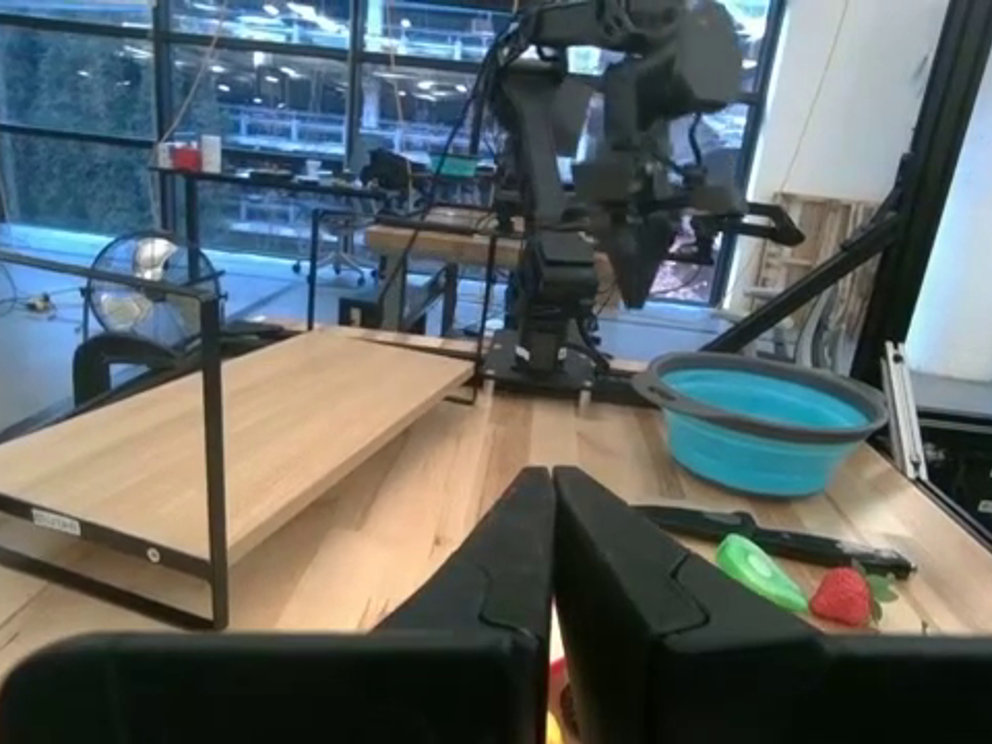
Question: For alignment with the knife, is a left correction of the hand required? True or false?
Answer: False

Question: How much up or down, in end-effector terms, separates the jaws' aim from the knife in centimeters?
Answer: Down by 21.6 cm

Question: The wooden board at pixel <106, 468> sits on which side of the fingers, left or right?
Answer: Left

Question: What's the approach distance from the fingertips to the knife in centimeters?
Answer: 33.4 cm

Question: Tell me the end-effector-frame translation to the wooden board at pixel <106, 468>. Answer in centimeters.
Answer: Left by 25.8 cm, down by 14.0 cm, forward by 27.7 cm

